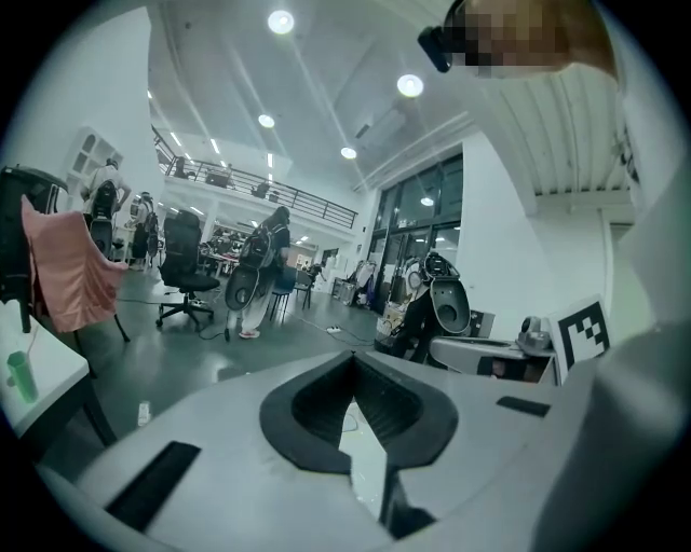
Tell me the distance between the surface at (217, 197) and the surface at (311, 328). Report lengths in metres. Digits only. 5.65
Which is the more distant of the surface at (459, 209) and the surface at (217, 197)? surface at (217, 197)
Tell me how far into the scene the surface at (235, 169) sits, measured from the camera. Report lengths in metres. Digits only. 4.79
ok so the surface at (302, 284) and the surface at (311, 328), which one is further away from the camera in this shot surface at (302, 284)
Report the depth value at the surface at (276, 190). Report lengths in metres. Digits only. 5.62
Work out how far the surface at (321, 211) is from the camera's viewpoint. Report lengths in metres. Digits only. 6.20
